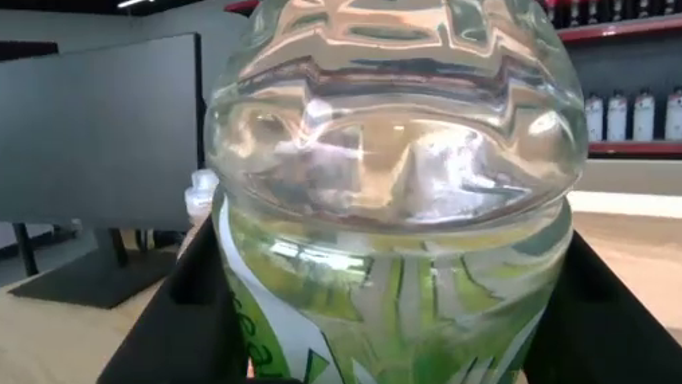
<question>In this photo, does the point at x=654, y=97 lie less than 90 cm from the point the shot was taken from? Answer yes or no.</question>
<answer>no</answer>
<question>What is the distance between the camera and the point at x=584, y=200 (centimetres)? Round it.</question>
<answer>about 40 cm</answer>
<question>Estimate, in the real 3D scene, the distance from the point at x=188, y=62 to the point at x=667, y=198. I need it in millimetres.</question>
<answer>about 592 mm</answer>
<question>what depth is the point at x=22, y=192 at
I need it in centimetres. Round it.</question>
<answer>about 78 cm</answer>
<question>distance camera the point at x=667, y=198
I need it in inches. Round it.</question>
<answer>about 14 in</answer>
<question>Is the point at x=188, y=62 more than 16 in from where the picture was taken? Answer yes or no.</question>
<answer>yes</answer>
